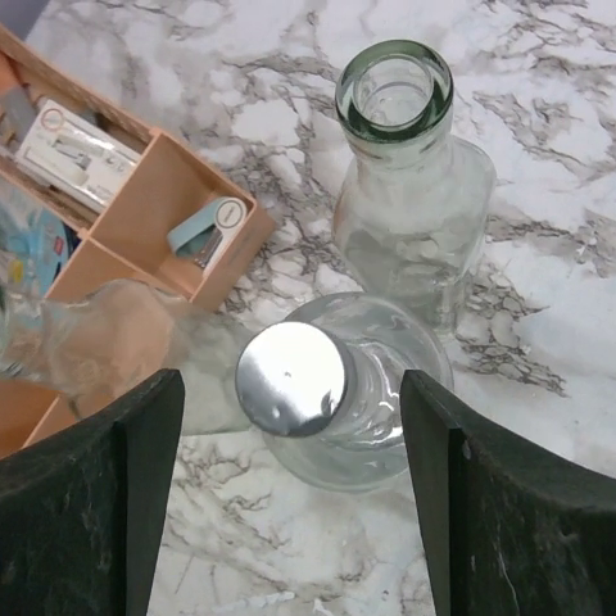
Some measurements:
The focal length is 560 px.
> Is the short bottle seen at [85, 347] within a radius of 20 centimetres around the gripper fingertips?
Yes.
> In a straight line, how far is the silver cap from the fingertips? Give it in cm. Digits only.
0.5
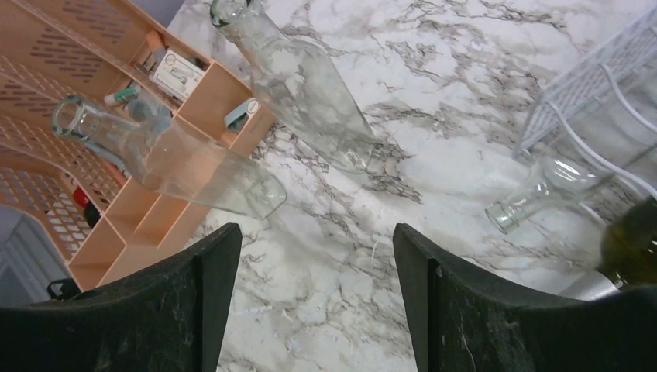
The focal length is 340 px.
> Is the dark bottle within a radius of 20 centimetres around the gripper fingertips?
No.
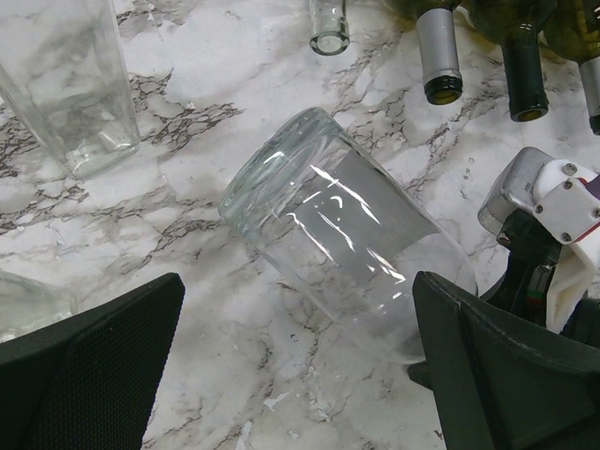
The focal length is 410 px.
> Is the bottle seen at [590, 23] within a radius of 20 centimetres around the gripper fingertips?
No.
